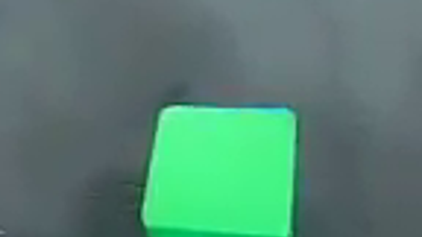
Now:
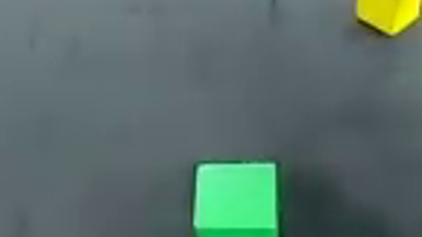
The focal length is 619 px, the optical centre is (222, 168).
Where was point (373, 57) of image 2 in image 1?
out of view
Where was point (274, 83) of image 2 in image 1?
out of view
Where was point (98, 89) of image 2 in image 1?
out of view
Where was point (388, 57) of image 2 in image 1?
out of view
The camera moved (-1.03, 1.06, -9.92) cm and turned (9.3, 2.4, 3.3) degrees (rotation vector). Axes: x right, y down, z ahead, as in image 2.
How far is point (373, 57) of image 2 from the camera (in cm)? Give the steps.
Same point in image 1: out of view, so can't triangulate
Depth ~ 36.0 cm
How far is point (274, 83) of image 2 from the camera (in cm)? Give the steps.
Same point in image 1: out of view, so can't triangulate
Depth ~ 35.3 cm
